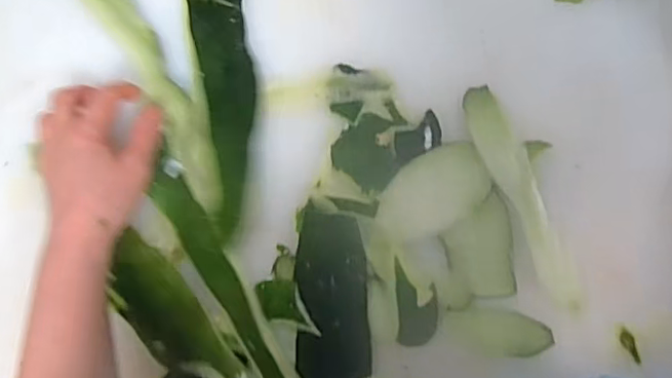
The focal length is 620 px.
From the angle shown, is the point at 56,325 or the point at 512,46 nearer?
the point at 56,325

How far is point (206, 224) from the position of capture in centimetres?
45.3

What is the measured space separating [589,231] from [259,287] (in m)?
0.232

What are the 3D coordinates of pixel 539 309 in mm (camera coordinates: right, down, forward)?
(136, 80, 454)

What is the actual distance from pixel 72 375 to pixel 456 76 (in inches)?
12.64

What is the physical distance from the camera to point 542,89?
45.4 centimetres

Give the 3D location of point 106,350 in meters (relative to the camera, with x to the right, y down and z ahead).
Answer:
(-0.147, 0.103, 0.389)

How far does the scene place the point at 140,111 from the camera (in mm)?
428

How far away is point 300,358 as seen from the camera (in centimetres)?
45.8

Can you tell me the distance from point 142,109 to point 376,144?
0.171 meters

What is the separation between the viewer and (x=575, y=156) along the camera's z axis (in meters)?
0.455

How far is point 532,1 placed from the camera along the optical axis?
44.8 centimetres

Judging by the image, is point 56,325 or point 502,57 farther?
point 502,57

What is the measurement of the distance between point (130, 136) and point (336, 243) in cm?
16.4

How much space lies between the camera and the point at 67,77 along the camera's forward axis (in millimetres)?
468

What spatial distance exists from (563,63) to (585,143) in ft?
0.190

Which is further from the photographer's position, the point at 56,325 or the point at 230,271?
the point at 230,271

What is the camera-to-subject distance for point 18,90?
18.21 inches

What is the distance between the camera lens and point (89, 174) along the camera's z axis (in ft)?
1.275

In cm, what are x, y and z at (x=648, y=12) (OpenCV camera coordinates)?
(21.4, -12.3, 45.0)

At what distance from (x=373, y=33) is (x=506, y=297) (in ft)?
0.677
